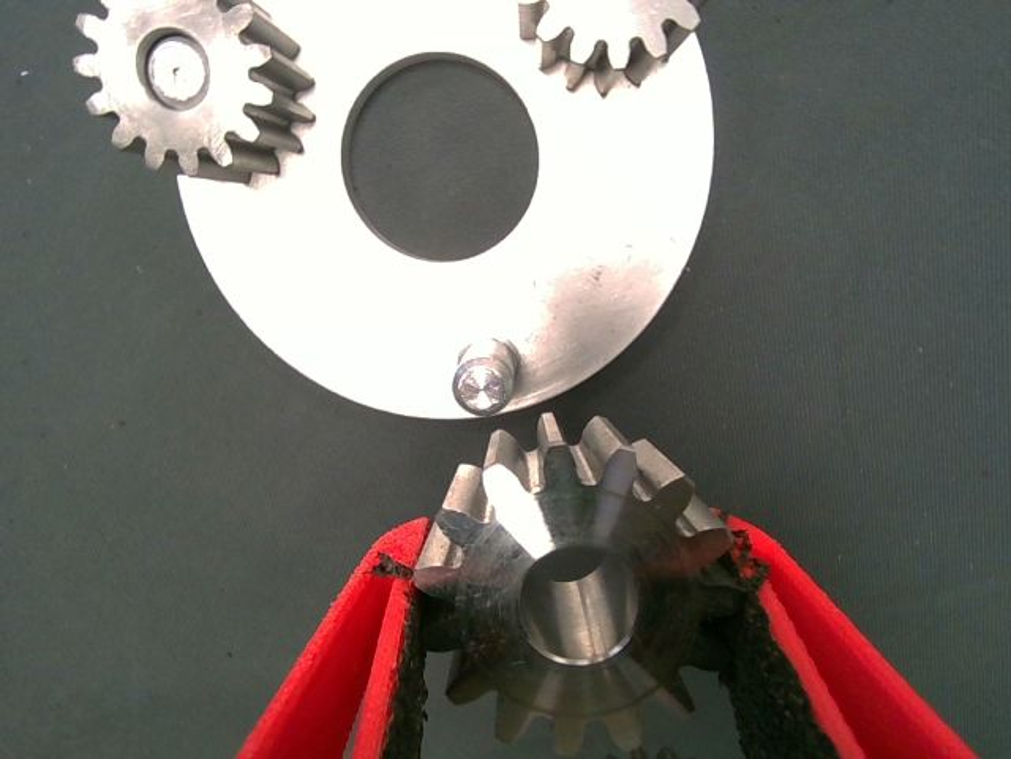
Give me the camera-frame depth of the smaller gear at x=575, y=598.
8 cm.
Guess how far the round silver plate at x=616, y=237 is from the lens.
16 cm.
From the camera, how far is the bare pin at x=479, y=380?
15 cm.
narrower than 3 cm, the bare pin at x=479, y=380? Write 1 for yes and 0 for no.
1
